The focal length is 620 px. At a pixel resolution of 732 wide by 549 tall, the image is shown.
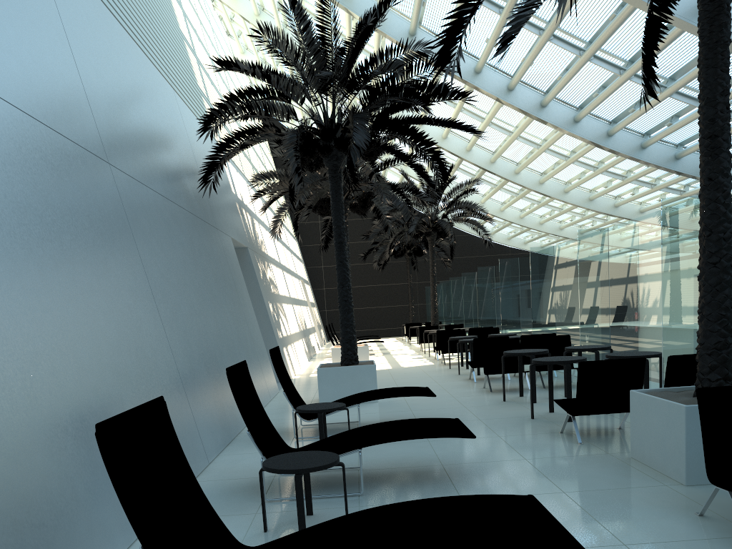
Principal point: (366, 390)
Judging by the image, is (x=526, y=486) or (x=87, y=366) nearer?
(x=87, y=366)

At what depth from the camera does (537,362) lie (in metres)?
7.96

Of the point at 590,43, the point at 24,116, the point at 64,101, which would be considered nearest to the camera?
the point at 24,116

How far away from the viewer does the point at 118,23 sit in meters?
8.46

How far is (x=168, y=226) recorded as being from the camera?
7968 mm

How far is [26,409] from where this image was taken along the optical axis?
362 cm

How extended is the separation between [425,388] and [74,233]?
16.1ft

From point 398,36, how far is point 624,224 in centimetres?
957

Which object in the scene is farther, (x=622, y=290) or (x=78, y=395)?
(x=622, y=290)

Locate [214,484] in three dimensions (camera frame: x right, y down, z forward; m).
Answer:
(-1.45, 0.89, 5.94)

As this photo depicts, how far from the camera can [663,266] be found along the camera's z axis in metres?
7.53

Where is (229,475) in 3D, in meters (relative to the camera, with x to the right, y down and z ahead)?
(-1.37, 0.85, 6.24)

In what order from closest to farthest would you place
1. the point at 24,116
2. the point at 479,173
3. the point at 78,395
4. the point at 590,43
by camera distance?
the point at 78,395 < the point at 24,116 < the point at 590,43 < the point at 479,173

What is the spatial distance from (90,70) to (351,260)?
2874 centimetres

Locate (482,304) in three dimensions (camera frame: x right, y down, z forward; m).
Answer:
(3.51, -2.61, 18.84)

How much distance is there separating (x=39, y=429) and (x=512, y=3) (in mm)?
12786

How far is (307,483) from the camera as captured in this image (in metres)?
4.80

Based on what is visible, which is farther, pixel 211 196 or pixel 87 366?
pixel 211 196

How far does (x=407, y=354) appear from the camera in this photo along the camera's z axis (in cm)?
2111

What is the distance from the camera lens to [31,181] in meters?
4.53

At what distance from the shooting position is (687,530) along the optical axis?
403 cm

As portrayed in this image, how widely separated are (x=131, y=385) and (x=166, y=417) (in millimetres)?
2075

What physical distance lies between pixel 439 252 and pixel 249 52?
12.6 meters
